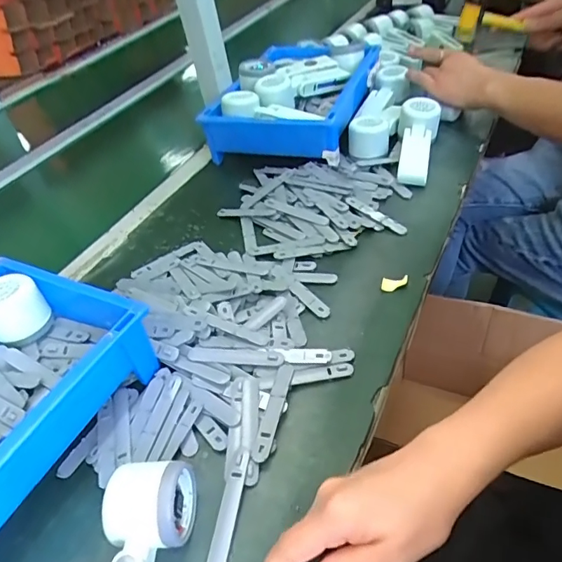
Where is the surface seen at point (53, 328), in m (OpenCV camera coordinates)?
(-0.237, 0.049, 0.508)

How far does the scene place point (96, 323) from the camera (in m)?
0.49

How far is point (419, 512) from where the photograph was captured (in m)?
0.28

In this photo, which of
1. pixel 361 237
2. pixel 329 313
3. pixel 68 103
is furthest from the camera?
pixel 68 103

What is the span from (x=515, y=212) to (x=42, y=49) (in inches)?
48.37

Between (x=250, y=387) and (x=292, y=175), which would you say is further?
(x=292, y=175)

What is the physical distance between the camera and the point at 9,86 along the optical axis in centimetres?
123.3

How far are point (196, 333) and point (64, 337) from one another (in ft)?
0.44

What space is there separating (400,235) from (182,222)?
11.69 inches

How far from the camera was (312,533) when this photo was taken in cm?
28.7

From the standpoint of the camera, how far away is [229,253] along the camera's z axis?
60.9 centimetres

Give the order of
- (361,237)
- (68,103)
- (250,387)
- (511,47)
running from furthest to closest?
1. (68,103)
2. (511,47)
3. (361,237)
4. (250,387)

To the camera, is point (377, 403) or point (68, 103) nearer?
point (377, 403)

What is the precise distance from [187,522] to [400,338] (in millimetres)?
258

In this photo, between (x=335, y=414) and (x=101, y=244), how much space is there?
16.07 inches

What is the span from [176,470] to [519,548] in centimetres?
31.8

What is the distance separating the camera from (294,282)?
0.55 metres

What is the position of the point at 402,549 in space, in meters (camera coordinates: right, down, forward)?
(0.069, 0.152, 0.274)

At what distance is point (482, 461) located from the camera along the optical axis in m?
0.30

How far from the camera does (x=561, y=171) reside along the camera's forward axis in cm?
90.9

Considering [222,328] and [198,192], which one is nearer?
[222,328]

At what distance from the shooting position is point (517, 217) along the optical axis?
0.87m

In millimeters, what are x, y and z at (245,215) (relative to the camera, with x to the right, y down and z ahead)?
(-48, -88, 657)
